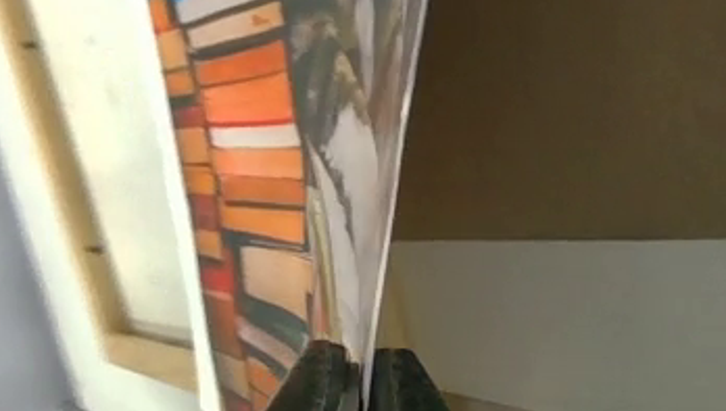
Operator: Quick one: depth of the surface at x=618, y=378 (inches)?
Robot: 8.8
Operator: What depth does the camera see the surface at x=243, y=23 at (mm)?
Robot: 302
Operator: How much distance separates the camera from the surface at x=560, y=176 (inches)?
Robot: 8.7
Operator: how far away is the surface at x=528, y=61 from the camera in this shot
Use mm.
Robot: 219
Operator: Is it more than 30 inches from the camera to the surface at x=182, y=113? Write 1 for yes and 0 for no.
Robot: 0
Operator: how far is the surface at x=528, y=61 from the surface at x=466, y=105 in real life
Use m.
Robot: 0.028
